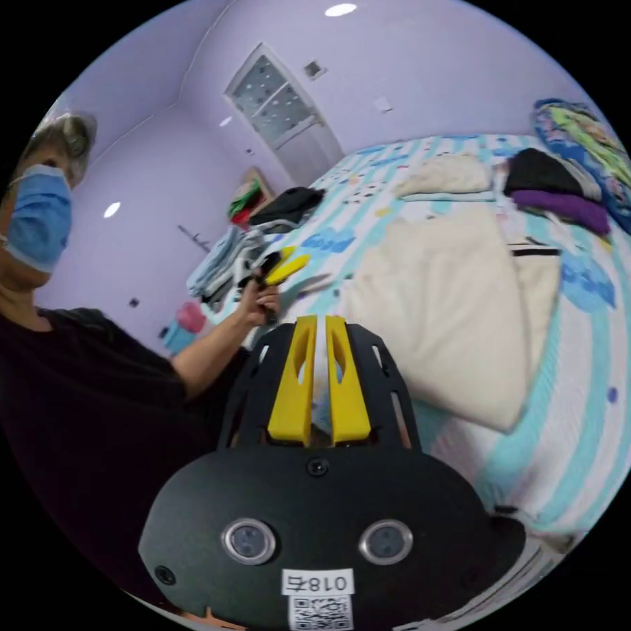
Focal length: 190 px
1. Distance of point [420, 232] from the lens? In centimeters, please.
38.3 centimeters.
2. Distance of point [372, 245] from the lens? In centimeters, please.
47.0 centimeters.
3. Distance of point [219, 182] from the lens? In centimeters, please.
210.0 centimeters.
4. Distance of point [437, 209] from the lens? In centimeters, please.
41.6 centimeters.
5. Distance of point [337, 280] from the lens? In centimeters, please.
45.7 centimeters.
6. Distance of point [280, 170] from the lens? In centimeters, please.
186.9 centimeters.
